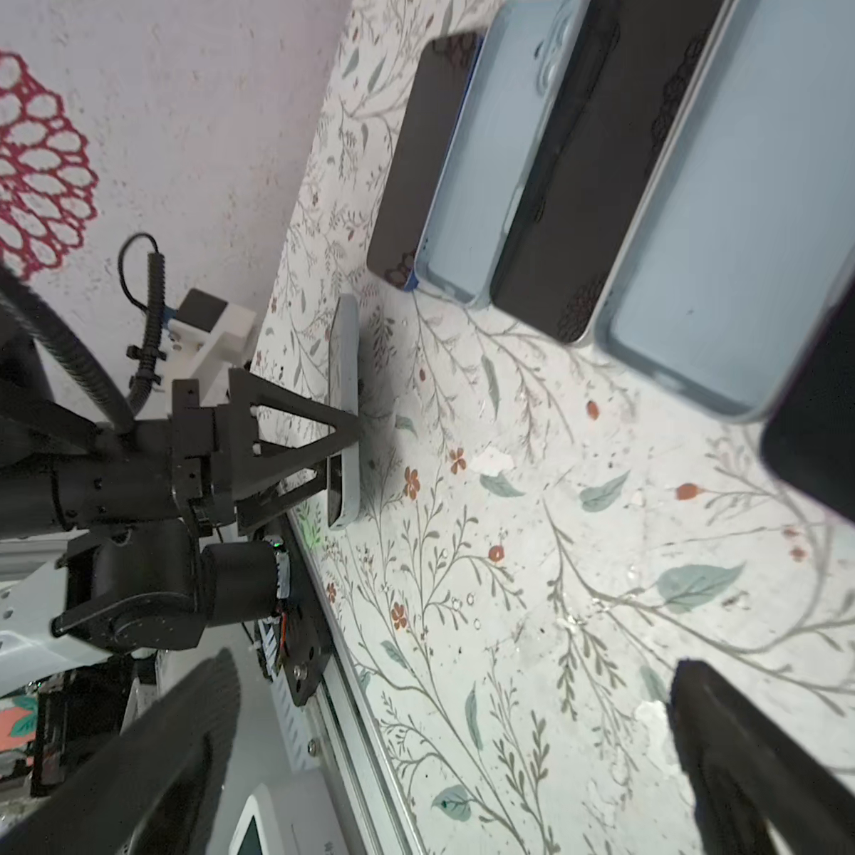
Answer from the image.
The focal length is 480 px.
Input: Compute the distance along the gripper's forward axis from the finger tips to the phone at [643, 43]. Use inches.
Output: 6.7
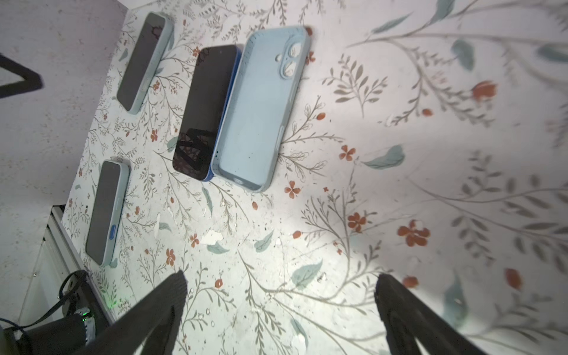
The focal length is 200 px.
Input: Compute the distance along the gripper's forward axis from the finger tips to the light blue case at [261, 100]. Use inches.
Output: 5.9
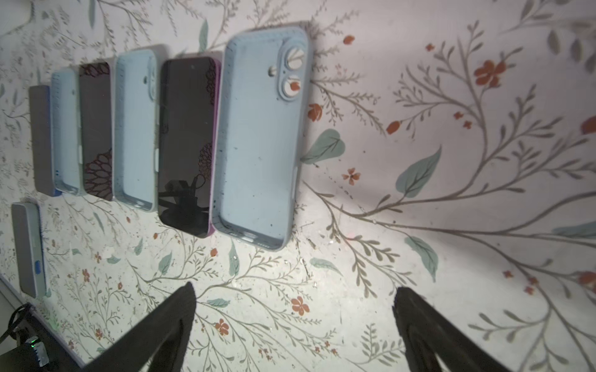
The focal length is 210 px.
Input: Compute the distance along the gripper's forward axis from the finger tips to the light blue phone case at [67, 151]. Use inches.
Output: 8.4
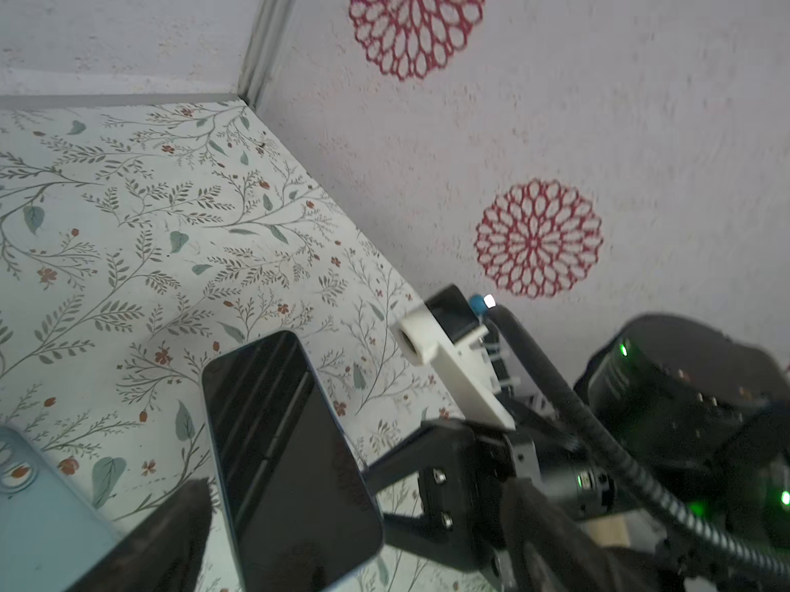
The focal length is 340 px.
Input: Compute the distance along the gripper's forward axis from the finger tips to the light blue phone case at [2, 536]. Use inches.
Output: 2.6
